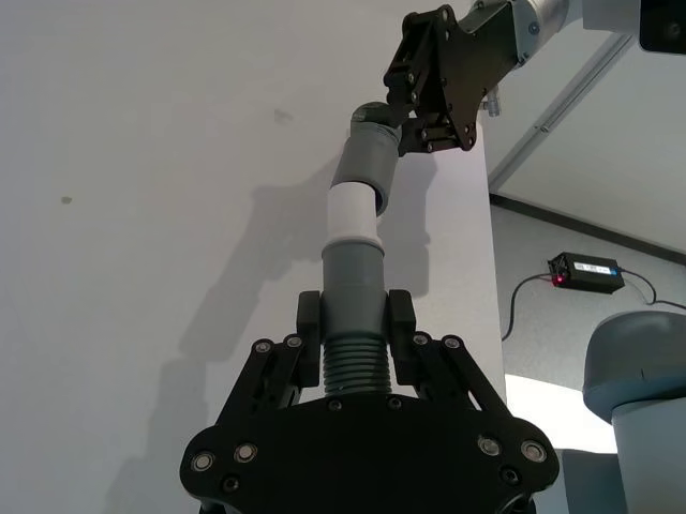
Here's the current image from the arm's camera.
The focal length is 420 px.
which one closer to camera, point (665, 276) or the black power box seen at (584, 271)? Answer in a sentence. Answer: Of point (665, 276) and the black power box seen at (584, 271), the lower depth value goes to the black power box seen at (584, 271).
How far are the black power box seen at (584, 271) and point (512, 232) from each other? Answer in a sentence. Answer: The direct distance between the black power box seen at (584, 271) and point (512, 232) works out to 271 millimetres.
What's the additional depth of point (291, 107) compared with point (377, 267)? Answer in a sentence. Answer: The extra depth of point (291, 107) over point (377, 267) is 237 millimetres.
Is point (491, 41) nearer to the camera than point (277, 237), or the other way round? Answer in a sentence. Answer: Of point (491, 41) and point (277, 237), the one nearer the lens is point (491, 41).
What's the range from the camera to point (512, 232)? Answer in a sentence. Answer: The distance between the lens and point (512, 232) is 1538 millimetres.
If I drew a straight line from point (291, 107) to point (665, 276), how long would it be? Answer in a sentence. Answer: A string stretched from point (291, 107) to point (665, 276) would measure 1893 millimetres.
